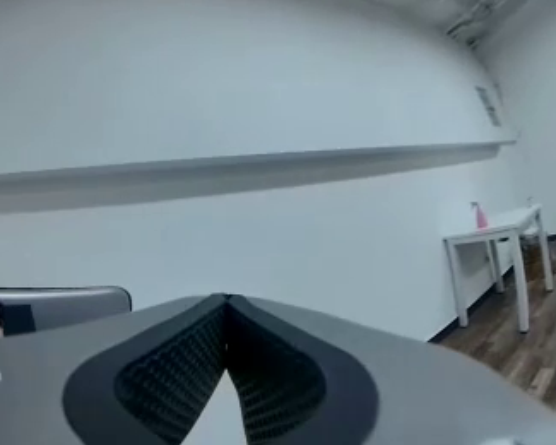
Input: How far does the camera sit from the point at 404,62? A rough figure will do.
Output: approximately 7 feet
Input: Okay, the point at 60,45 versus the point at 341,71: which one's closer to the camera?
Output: the point at 60,45
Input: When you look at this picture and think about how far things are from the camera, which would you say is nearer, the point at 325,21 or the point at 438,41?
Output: the point at 325,21
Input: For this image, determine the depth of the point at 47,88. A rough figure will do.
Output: approximately 3 feet
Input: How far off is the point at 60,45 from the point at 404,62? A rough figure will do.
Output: approximately 9 feet
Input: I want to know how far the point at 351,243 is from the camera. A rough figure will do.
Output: approximately 5 feet
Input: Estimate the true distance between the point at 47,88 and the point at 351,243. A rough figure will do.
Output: approximately 6 feet
